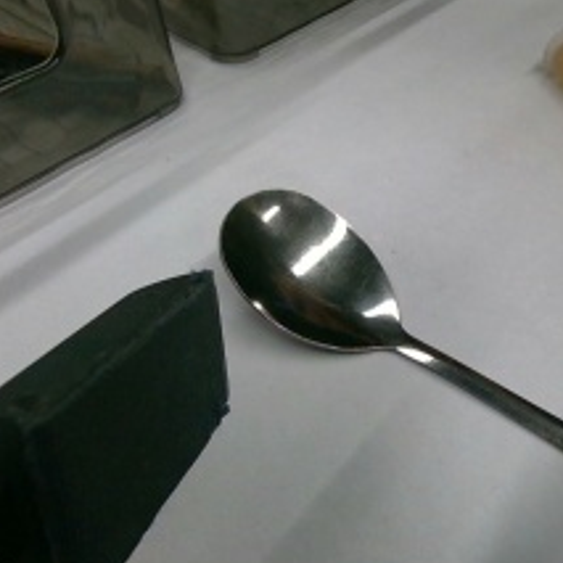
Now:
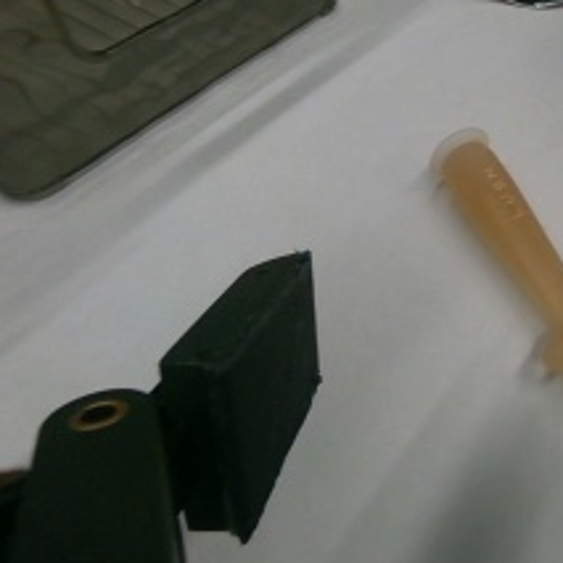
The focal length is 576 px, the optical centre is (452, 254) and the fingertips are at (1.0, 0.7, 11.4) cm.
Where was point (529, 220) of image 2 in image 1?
out of view
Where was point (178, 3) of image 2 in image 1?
out of view
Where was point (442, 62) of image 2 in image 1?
out of view
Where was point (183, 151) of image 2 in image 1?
[343, 41]
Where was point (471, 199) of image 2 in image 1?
out of view
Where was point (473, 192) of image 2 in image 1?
out of view
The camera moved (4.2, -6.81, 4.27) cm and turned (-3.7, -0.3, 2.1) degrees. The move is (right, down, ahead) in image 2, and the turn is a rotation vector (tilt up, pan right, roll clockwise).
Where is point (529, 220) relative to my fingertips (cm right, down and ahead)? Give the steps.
Same point in image 1: out of view, so can't triangulate
Depth ≈ 16.7 cm
Right of the camera = (x − centre x) × depth ÷ focal length = (529 − 452) × 16.7 ÷ 576 = 2.2 cm
Down from the camera = (y − centre y) × depth ÷ focal length = (220 − 254) × 16.7 ÷ 576 = -1.0 cm
From the fingertips = (right, down, depth) − fingertips = (2.2, -1.0, 16.7) − (1.0, 0.7, 11.4) = (1.2, -1.7, 5.3) cm
If I closed now, would that point be between the fingertips? no
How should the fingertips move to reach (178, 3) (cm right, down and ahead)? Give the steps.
Same point in image 1: out of view, so can't triangulate
Depth ≈ 18.0 cm
Right of the camera = (x − centre x) × depth ÷ focal length = (178 − 452) × 18.0 ÷ 576 = -8.6 cm
Down from the camera = (y − centre y) × depth ÷ focal length = (3 − 254) × 18.0 ÷ 576 = -7.8 cm
From the fingertips = (right, down, depth) − fingertips = (-8.6, -7.8, 18.0) − (1.0, 0.7, 11.4) = (-9.6, -8.5, 6.6) cm
If I closed now, would that point be between the fingertips? no
